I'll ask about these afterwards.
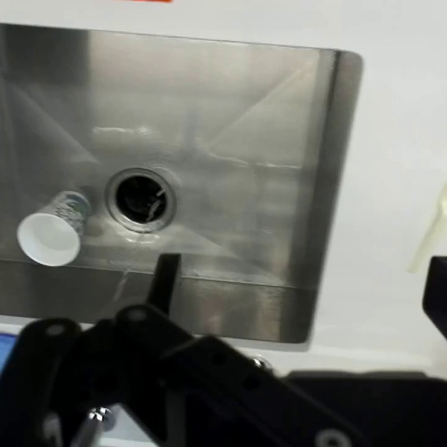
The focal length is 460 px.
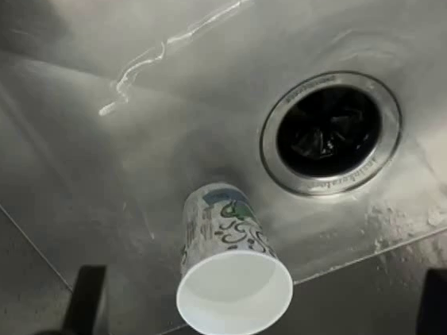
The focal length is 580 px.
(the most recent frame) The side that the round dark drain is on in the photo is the right.
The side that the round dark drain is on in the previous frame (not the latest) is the left.
